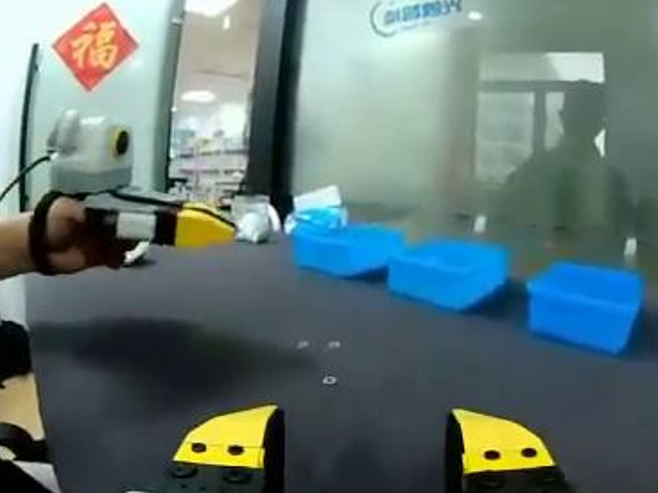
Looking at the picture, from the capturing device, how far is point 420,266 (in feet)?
1.461

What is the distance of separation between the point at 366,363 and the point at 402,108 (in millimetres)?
635

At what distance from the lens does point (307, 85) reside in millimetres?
979

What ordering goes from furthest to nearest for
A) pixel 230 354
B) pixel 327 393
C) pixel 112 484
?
pixel 230 354
pixel 327 393
pixel 112 484

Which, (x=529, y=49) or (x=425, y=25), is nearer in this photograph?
(x=529, y=49)

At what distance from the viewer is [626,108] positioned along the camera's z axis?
0.455m

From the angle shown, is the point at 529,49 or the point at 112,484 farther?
the point at 529,49

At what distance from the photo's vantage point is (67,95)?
134.0 centimetres

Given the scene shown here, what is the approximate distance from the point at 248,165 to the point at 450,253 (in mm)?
726

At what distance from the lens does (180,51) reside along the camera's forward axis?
64.70 inches

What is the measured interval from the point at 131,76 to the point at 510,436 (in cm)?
194.7

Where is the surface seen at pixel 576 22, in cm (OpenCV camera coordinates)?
(43.2, -40.3, 48.3)

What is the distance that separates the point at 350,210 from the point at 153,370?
0.710 m

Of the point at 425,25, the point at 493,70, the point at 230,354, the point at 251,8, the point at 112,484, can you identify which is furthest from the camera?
the point at 251,8

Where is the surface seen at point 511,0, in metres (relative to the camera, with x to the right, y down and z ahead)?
(0.344, -0.479, 0.560)

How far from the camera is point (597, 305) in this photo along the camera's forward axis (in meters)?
0.289

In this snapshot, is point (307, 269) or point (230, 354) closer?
point (230, 354)

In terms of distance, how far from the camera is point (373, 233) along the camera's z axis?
0.680 m

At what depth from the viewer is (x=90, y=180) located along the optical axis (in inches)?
10.40

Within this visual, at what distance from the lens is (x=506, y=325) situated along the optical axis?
37.4 centimetres

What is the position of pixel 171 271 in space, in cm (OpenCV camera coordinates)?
(-23.8, 3.9, 53.7)

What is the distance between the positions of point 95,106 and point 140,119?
0.799ft

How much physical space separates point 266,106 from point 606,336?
0.986 metres
